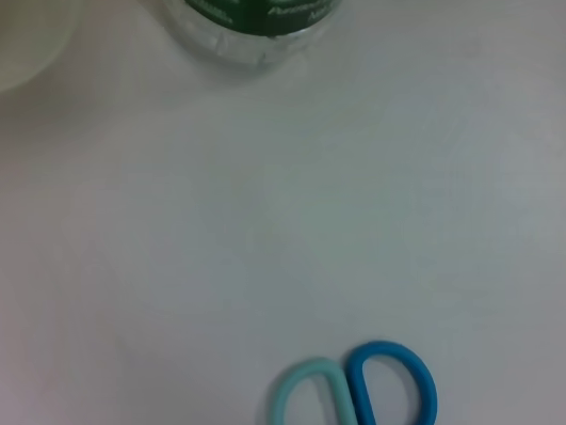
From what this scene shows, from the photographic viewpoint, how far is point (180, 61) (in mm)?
214

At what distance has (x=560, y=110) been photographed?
236 millimetres

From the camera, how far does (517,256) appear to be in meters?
0.222

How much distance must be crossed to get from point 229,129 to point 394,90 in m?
0.060

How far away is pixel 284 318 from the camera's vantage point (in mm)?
204

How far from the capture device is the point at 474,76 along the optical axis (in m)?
0.233

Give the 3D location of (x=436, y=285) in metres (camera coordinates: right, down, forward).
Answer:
(0.051, 0.024, 0.215)

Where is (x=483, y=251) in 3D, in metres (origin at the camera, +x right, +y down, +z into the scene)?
(0.068, 0.013, 0.220)

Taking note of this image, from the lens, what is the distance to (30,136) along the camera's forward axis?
0.201 m

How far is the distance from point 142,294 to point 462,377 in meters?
0.105

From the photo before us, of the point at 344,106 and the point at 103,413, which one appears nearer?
the point at 103,413

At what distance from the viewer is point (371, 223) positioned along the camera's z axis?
21.5cm

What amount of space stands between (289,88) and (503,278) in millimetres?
97

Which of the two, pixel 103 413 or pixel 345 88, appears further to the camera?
pixel 345 88

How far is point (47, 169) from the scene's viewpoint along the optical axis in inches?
7.89

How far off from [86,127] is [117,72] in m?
0.021

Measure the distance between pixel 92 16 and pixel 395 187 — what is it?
0.373 feet

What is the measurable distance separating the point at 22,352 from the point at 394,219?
0.122 m

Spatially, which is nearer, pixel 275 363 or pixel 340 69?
pixel 275 363

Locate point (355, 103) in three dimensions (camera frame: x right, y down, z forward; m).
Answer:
(0.025, -0.037, 0.222)

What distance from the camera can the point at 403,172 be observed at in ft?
0.723
